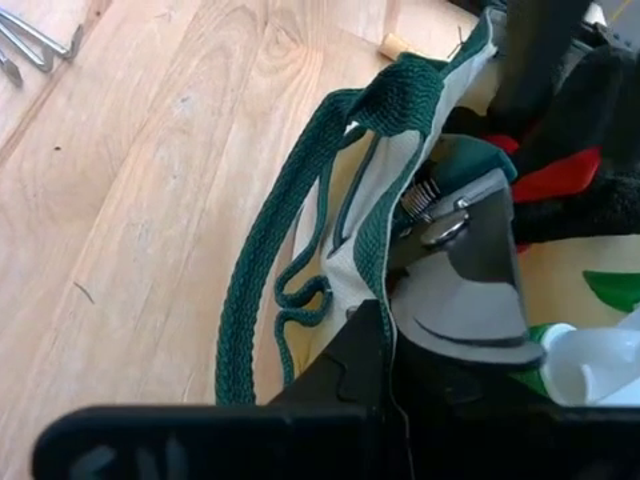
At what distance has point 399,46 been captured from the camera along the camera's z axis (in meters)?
0.356

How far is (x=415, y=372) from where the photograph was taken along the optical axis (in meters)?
0.074

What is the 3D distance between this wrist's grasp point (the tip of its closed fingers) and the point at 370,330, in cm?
2.4

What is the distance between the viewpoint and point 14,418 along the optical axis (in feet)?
0.562

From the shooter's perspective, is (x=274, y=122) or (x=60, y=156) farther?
(x=274, y=122)

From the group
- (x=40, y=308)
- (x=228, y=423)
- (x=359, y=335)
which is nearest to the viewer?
(x=228, y=423)

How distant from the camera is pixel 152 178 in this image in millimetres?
236

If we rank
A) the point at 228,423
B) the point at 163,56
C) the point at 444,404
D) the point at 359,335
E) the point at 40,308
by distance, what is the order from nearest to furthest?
1. the point at 228,423
2. the point at 444,404
3. the point at 359,335
4. the point at 40,308
5. the point at 163,56

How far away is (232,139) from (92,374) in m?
0.149

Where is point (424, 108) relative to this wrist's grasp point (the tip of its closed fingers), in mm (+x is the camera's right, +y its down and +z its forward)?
(11, -53, 0)

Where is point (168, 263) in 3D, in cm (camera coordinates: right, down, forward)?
(-7.5, 1.2, 21.9)

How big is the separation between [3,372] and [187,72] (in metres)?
0.192

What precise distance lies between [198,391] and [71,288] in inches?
2.90

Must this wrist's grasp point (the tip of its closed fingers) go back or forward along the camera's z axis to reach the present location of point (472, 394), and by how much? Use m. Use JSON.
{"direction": "back", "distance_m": 0.049}

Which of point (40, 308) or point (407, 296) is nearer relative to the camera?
point (407, 296)

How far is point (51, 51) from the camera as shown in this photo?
246 mm

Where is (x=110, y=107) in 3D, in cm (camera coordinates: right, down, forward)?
(-11.7, -7.4, 24.6)

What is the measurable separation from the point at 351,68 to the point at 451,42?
0.437 ft

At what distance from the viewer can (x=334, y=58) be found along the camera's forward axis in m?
0.333

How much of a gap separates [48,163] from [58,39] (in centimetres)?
8.5

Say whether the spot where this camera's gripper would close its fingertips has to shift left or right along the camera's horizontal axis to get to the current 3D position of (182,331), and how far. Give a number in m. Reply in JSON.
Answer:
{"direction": "left", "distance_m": 0.081}

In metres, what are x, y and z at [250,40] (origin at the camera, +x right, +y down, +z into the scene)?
(-0.049, -0.141, 0.308)

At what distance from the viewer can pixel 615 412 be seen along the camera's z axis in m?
0.034

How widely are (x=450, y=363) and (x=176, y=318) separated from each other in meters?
0.167

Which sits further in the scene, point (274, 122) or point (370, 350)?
point (274, 122)

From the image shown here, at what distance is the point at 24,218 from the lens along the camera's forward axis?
0.671ft

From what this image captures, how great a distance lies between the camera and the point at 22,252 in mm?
198
